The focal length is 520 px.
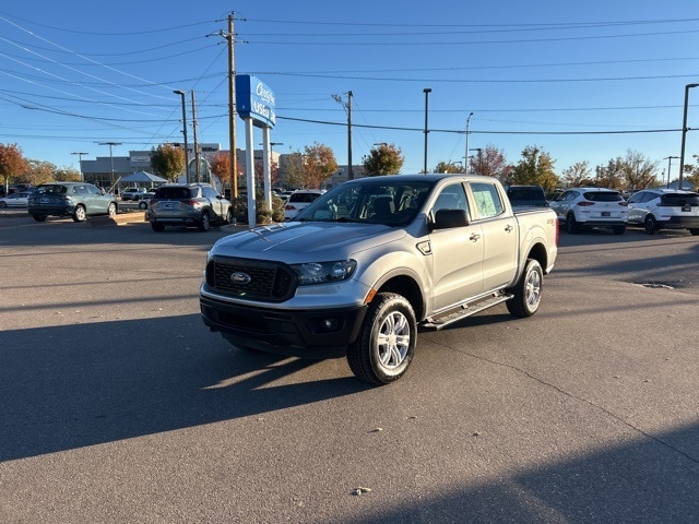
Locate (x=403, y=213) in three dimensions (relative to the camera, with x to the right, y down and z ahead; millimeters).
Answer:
(544, -489, 5199)

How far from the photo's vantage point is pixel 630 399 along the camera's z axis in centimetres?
432

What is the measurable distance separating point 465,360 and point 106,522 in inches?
140

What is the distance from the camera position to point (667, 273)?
35.9 feet

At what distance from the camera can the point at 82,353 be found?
546cm

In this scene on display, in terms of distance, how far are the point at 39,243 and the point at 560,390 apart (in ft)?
51.6

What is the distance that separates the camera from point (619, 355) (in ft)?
17.8

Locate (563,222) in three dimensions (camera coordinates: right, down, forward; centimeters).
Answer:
(827, -154, 2000)

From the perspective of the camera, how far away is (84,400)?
4.28 m

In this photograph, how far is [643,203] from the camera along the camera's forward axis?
19.8 metres

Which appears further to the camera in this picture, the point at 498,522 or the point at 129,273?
the point at 129,273

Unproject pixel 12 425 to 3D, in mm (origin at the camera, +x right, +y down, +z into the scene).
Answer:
(-2493, 1208, 3822)

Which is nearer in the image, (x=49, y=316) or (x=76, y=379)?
(x=76, y=379)

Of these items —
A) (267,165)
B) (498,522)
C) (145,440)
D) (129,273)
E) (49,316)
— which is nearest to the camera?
(498,522)

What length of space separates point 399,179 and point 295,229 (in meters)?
1.43

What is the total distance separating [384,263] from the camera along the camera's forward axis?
4.41 meters

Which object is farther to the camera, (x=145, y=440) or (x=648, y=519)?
(x=145, y=440)

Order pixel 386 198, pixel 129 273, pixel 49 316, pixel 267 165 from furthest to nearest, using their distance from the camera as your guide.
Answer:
1. pixel 267 165
2. pixel 129 273
3. pixel 49 316
4. pixel 386 198

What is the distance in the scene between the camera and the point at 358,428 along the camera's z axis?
380 centimetres

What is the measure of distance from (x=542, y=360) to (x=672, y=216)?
53.6 feet

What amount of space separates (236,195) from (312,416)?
66.5ft

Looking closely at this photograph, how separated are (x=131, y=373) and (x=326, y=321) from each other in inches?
82.4

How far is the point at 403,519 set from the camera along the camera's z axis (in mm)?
2764
